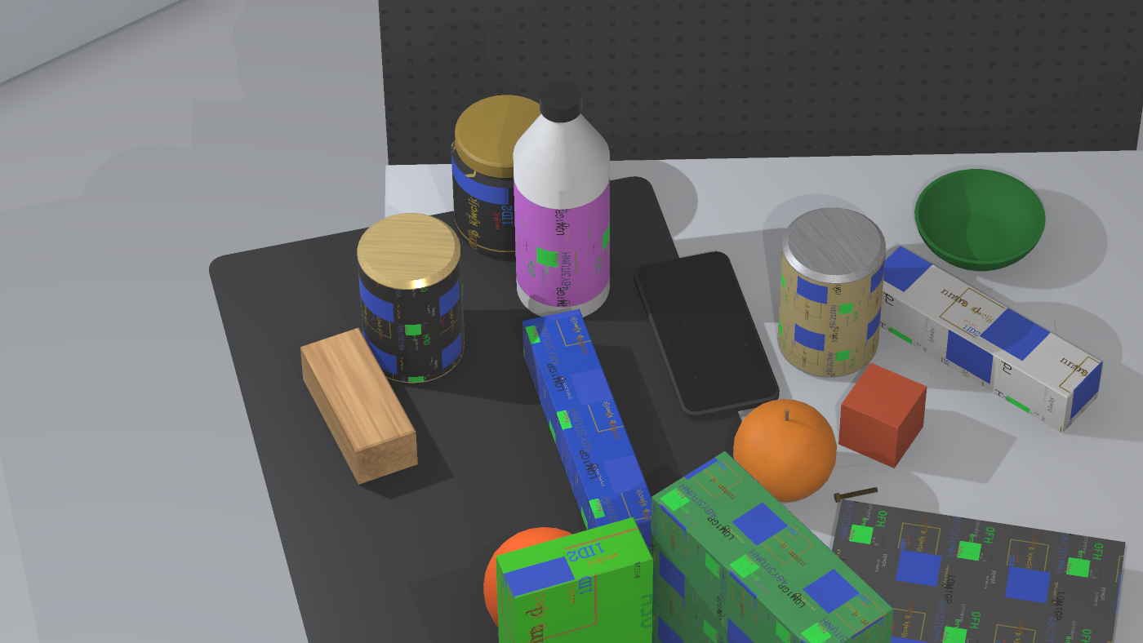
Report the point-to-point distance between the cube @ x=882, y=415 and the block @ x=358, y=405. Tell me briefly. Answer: Straight line: 0.37 m.
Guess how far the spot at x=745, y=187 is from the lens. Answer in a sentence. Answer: The spot at x=745, y=187 sits about 2.93 m away.
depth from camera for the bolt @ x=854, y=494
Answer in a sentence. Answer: It's about 2.72 m away.
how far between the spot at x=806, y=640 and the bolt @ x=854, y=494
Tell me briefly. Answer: Looks like 0.37 m.
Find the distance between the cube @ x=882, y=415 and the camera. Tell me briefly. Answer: Around 2.71 m.
